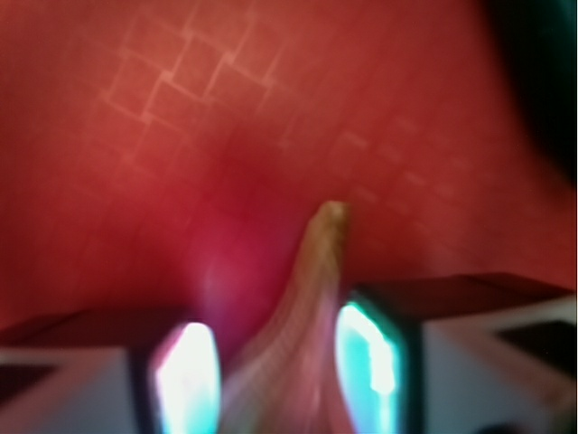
Q1. Tell me the distance from the viewpoint to the point at (249, 181). Measure in cm. Just the number.
A1. 6.6

Q2. Please tell me the depth of the point at (405, 259) as seen from the camera. Measure in cm. Just the number.
A2. 7.3

Q3. Please give distance of the point at (249, 181) from the point at (450, 152). Measure in cm. Just the number.
A3. 4.8

Q4. Work out how far the point at (376, 24) is from the camera's viewpoint. Measure in cm. Just the number.
A4. 6.2

Q5. How far is the point at (152, 254) from me, looking through this camera? Measure in cm. Just the number.
A5. 6.7

Q6. In this picture, how far from the camera is the point at (365, 184)? Measure in cm. Just the number.
A6. 6.8

Q7. Camera-to-point at (458, 21) range? Measure in cm. Just the number.
A7. 6.2

